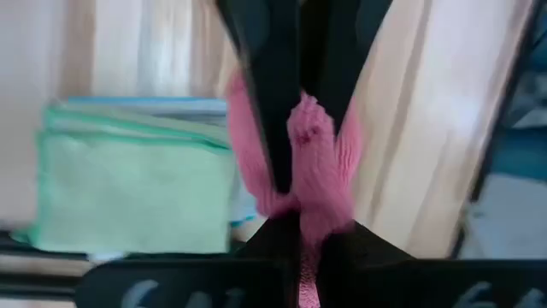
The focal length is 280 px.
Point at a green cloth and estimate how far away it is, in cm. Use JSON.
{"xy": [138, 174], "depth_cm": 26.5}
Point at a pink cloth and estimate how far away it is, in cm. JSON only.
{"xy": [326, 157], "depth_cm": 7.8}
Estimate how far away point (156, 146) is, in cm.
26.2
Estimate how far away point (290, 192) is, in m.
0.084
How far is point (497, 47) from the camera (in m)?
0.350
